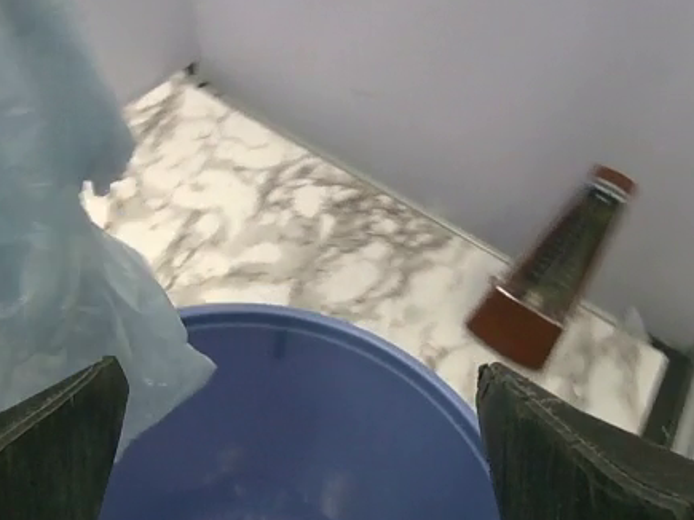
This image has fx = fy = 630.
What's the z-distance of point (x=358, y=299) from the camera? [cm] Maybe 66.8 cm.
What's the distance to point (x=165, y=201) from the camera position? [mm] Roughly 708 mm.
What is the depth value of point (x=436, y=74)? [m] Depth: 0.706 m.
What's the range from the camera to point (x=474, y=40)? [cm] Looks like 66.1 cm.
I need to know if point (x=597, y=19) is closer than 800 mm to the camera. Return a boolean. True
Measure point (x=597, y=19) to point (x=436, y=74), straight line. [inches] The distance is about 6.9 in.
